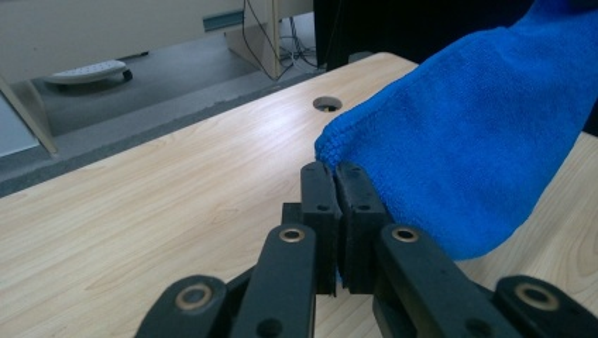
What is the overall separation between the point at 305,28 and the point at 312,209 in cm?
235.0

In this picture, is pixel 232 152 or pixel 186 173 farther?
pixel 232 152

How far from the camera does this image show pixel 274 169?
0.40 metres

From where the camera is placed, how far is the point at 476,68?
151 millimetres

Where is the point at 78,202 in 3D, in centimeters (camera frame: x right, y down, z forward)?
(-25.8, 3.9, 35.4)

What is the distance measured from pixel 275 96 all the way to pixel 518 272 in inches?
16.20

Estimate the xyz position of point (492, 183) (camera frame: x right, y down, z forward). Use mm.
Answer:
(93, 7, 147)

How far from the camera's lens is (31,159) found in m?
1.24

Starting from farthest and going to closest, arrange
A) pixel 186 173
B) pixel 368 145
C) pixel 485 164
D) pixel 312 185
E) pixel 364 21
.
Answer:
1. pixel 364 21
2. pixel 186 173
3. pixel 485 164
4. pixel 368 145
5. pixel 312 185

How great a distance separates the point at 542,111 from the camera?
153 millimetres

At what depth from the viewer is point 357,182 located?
0.09 m

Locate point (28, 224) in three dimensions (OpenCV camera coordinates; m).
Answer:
(-0.295, 0.061, 0.331)

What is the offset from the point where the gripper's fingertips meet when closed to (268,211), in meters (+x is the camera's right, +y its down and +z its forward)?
(-0.044, 0.041, 0.233)

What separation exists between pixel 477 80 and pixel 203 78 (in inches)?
70.40

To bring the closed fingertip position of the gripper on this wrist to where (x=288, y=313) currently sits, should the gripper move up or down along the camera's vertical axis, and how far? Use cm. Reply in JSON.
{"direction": "down", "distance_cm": 1.6}

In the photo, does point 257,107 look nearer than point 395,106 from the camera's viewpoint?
No

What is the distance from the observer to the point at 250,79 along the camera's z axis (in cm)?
174.5

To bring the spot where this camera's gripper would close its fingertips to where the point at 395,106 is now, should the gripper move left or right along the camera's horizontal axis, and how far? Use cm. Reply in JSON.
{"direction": "right", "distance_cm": 3.3}

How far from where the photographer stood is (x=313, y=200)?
83mm

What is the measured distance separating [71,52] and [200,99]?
0.57 meters

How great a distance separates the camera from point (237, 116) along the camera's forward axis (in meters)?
0.48

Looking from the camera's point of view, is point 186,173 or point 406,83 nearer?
point 406,83

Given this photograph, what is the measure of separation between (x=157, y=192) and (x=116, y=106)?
4.705 feet

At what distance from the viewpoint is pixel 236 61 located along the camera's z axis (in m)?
1.91

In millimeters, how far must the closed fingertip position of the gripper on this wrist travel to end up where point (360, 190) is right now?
28

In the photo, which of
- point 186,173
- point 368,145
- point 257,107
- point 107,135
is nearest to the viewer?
point 368,145
